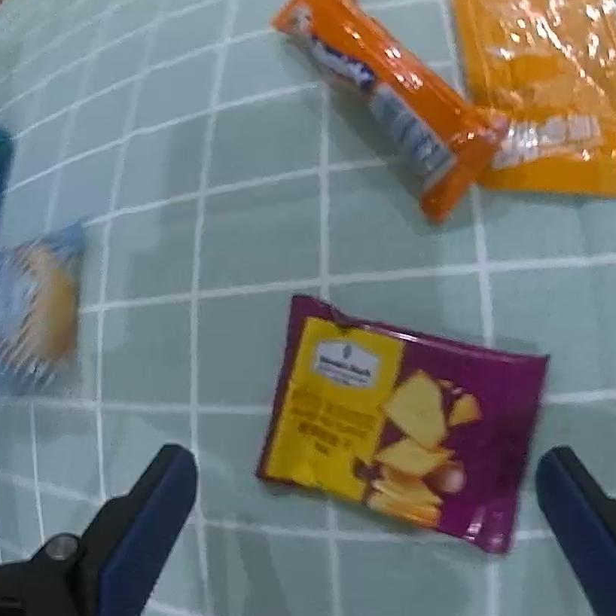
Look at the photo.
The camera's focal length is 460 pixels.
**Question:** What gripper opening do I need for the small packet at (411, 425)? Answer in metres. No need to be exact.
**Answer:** 0.05 metres.

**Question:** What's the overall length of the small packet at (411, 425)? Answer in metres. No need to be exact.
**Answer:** 0.07 metres.

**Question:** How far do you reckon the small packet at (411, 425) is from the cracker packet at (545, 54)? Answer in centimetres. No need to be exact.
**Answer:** 12 centimetres.

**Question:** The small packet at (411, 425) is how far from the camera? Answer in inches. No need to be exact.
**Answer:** 5 inches.

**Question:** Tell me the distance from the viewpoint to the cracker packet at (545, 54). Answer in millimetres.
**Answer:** 122 millimetres.

